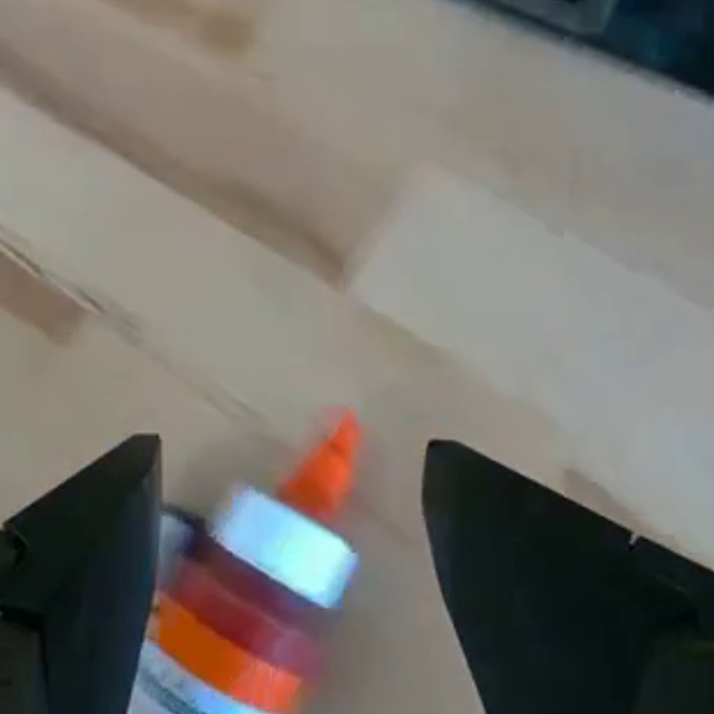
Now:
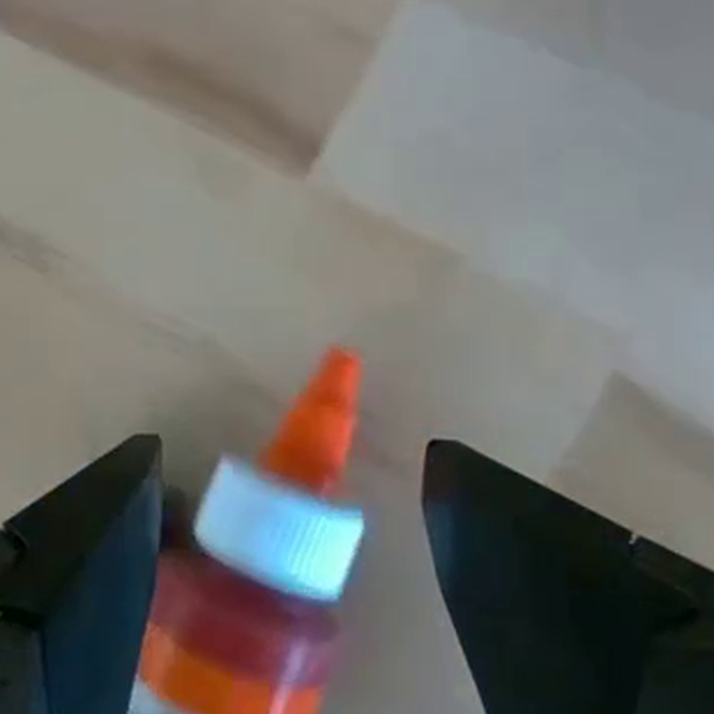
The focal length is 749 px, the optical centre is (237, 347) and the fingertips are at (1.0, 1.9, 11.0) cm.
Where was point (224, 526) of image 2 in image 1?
[237, 525]
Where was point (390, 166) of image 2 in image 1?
[403, 287]
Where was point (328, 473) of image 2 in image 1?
[326, 505]
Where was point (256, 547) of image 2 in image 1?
[262, 546]
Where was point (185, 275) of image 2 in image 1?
[235, 351]
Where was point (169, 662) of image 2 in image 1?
[185, 624]
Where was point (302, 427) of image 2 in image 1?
[311, 468]
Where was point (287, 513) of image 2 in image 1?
[290, 524]
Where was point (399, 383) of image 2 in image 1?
[390, 450]
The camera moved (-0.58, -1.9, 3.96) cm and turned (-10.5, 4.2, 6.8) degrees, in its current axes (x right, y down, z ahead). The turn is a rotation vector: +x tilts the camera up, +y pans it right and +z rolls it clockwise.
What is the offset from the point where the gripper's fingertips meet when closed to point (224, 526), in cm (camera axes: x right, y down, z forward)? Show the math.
In image 1: (237, 525)
Lens distortion: small
Without the rotation = (237, 525) rotated by (10.5, -4.2, -6.8) degrees = (195, 387)
Parallax in y = 387 - 526 = -139 px
Pixels from centre = 387 - 347 = 40 px
Depth = (focal length * move down - pixels from centre * move ahead) / parallax = (749 * (-1.9) - 40 * 3.96) / (-139) = (-1423.1 - 158.4) / (-139) = -1581.5 / (-139) = 11.4 cm
Right of the camera = (x - centre x) * depth / focal length = (224 - 237) * 11.4 / 749 = -0.2 cm
Down from the camera = (y - centre y) * depth / focal length = (526 - 347) * 11.4 / 749 = 2.7 cm
From the fingertips = (right, down, depth) - fingertips = (-0.2, 2.7, 11.4) - (1.0, 1.9, 11.0) = (-1.2, 0.8, 0.4) cm
Would the fingertips close on that exact spot? yes
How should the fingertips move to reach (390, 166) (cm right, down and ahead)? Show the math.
In image 1: (403, 287)
Lens distortion: small
Without the rotation = (403, 287) rotated by (10.5, -4.2, -6.8) degrees = (334, 131)
Parallax in x = 334 - 390 = -56 px
Pixels from centre = 334 - 237 = 97 px
Depth = (focal length * move right - pixels from centre * move ahead) / parallax = (749 * (-0.58) - 97 * 3.96) / (-56) = (-434.42 - 384.12) / (-56) = -818.54 / (-56) = 14.6 cm
Right of the camera = (x - centre x) * depth / focal length = (390 - 237) * 14.6 / 749 = 3.0 cm
Down from the camera = (y - centre y) * depth / focal length = (166 - 347) * 14.6 / 749 = -3.5 cm
From the fingertips = (right, down, depth) - fingertips = (3.0, -3.5, 14.6) - (1.0, 1.9, 11.0) = (2.0, -5.4, 3.6) cm
Would the fingertips close on that exact spot? no
